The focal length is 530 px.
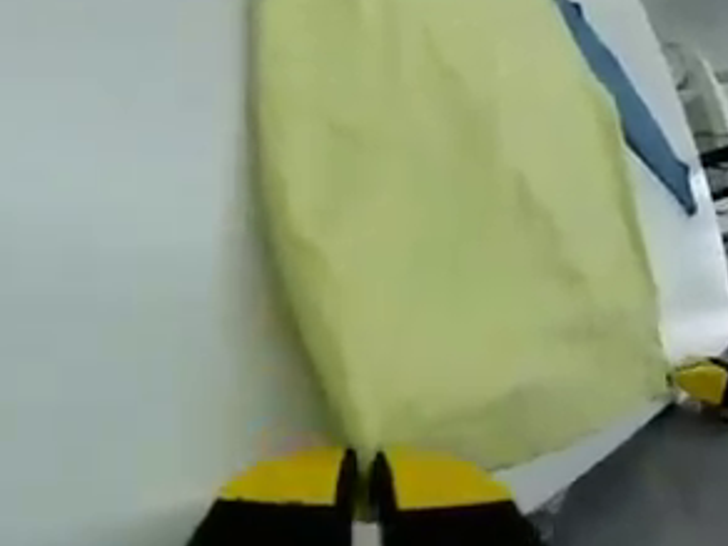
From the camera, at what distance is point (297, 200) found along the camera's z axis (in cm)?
16.5

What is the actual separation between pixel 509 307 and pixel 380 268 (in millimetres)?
83

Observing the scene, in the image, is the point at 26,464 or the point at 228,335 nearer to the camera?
the point at 26,464

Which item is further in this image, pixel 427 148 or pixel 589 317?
pixel 589 317

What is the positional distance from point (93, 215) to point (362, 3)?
155 millimetres

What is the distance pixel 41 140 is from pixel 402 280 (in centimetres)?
13.0

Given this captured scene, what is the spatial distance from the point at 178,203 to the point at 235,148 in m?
0.028

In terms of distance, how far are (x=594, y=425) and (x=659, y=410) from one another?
140 millimetres

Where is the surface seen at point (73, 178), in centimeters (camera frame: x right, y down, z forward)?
(-7.6, -2.3, 12.1)

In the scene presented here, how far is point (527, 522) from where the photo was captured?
82 millimetres

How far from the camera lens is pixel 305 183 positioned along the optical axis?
16.9 centimetres

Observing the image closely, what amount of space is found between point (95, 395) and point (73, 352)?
0.012 m

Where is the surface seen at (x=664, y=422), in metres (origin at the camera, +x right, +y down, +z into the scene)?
(0.255, 0.133, 0.384)

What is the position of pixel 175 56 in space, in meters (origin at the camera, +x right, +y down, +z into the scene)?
(-0.060, -0.068, 0.148)

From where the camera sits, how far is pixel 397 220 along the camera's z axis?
0.196 metres

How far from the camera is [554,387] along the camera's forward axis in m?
0.249

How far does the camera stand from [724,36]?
3.728 meters

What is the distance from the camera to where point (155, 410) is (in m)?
0.125

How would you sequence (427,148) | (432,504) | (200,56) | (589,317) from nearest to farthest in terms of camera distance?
1. (432,504)
2. (200,56)
3. (427,148)
4. (589,317)

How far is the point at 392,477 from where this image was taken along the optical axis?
0.103m

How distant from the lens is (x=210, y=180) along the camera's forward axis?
150 mm

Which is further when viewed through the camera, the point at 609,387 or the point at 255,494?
the point at 609,387

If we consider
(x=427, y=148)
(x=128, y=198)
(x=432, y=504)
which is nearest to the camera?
(x=432, y=504)
